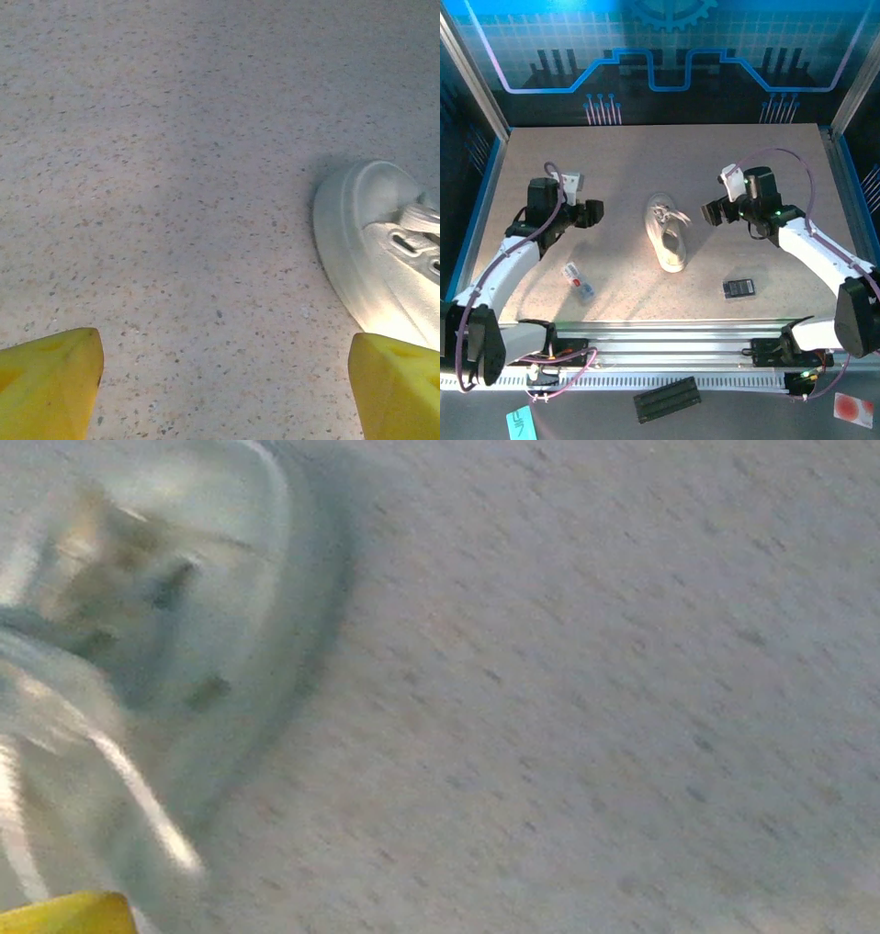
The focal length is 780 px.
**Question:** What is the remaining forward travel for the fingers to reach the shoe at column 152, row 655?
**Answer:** about 124 mm

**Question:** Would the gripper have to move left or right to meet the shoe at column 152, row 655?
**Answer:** left

